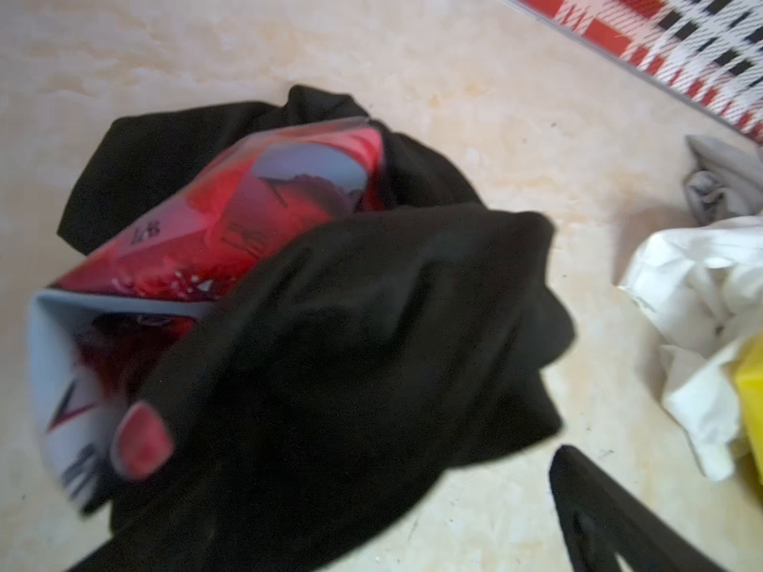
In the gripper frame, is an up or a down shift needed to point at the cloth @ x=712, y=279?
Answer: down
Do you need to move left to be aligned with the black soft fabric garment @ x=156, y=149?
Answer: yes
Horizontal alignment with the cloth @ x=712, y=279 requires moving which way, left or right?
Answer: right
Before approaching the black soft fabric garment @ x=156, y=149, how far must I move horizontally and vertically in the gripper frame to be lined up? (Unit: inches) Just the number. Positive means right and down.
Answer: -5.2, -2.7
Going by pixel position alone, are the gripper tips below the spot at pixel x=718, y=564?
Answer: no
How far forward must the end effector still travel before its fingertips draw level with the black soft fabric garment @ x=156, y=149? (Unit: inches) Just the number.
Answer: 5.1
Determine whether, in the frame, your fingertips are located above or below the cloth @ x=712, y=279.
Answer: below
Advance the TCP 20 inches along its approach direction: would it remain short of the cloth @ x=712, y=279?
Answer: no
